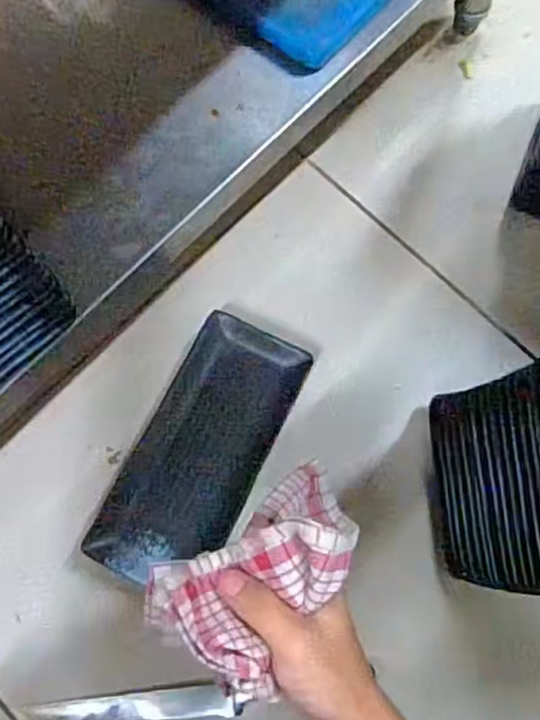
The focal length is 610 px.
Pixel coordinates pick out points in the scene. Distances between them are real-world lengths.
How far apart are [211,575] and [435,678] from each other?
0.331m

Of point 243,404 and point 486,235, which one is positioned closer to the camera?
point 243,404

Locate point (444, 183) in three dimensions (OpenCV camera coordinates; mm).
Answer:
(195, -197, 682)

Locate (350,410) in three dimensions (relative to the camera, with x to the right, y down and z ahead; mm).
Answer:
(82, 52, 630)

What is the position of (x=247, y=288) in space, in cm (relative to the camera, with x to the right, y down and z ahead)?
(-2.4, -7.7, 65.2)

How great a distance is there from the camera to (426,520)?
1.988 ft

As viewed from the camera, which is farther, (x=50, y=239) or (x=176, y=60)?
(x=176, y=60)

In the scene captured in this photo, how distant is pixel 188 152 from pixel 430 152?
29.5cm

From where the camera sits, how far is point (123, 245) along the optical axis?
518 mm

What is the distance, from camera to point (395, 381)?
24.60 inches

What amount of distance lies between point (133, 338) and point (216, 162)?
19.6cm

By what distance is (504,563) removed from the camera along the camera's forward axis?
48.4 centimetres

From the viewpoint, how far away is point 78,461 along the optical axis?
61.0 centimetres

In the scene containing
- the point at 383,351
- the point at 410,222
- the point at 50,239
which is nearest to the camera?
the point at 50,239

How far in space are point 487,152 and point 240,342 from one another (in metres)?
0.348

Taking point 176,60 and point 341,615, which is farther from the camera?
point 176,60

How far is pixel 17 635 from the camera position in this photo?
578 millimetres

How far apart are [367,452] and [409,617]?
16.2cm

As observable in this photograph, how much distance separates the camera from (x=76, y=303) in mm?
481

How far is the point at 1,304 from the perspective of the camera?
0.448 m

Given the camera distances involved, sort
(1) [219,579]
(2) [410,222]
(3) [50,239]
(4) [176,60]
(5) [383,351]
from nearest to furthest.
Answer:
(1) [219,579] → (3) [50,239] → (4) [176,60] → (5) [383,351] → (2) [410,222]

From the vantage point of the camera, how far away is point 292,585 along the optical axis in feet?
1.184

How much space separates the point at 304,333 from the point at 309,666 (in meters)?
0.359
